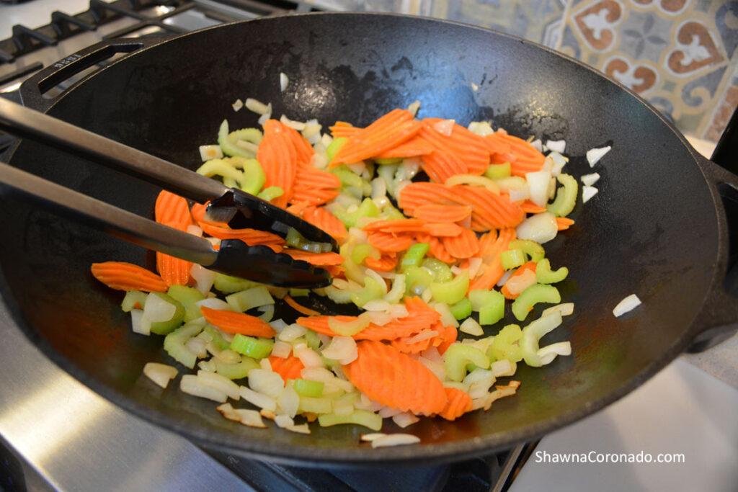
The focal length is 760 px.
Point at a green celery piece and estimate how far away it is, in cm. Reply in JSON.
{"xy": [352, 419], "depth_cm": 37.4}
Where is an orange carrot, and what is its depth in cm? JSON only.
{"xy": [396, 379], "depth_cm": 38.9}
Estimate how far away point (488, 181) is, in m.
0.501
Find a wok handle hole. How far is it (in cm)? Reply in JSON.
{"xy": [83, 68], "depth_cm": 45.8}
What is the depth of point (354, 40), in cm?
53.9
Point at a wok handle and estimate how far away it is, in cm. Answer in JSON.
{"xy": [74, 67], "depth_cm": 45.0}
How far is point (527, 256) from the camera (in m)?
0.487
